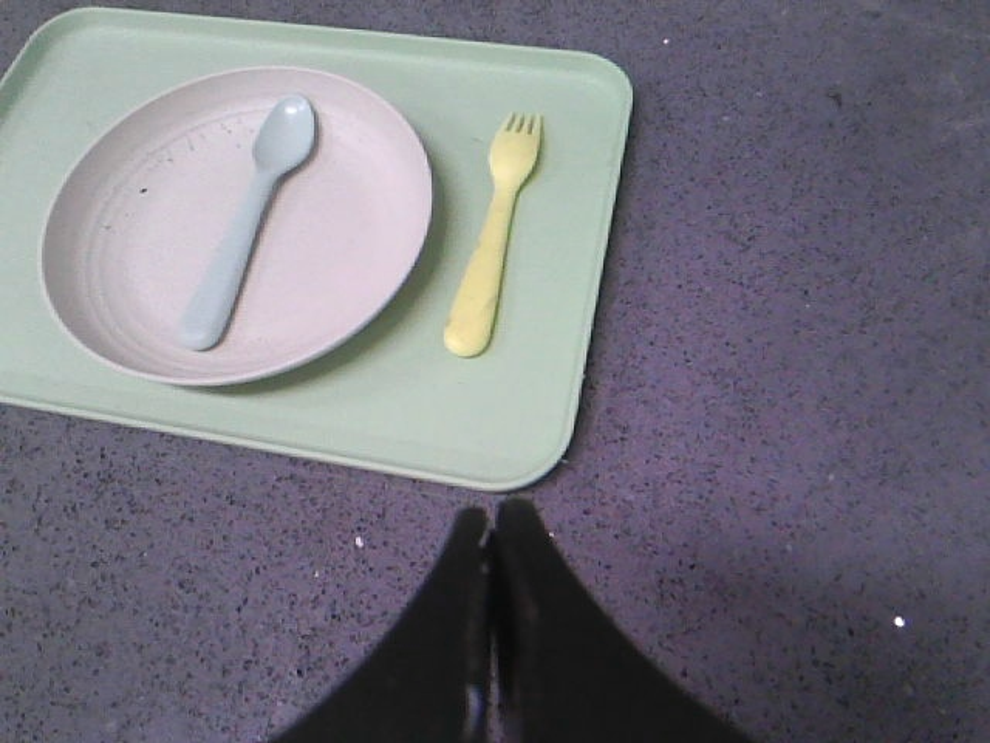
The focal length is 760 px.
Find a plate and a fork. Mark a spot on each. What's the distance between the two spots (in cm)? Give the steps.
Plate: at (139, 215), depth ≈ 41.7 cm
Fork: at (514, 150), depth ≈ 41.5 cm
Difference in the image plane ≈ 20.7 cm
Depth difference = 41.7 − 41.5 = 0.2 cm
Distance = √(difference in the image plane² + depth difference²) = √(20.7² + 0.2²) = 20.7 cm
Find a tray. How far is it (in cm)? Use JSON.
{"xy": [387, 403], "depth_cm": 35.9}
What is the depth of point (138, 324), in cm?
38.0
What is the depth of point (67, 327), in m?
0.36
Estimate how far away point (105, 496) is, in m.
0.35
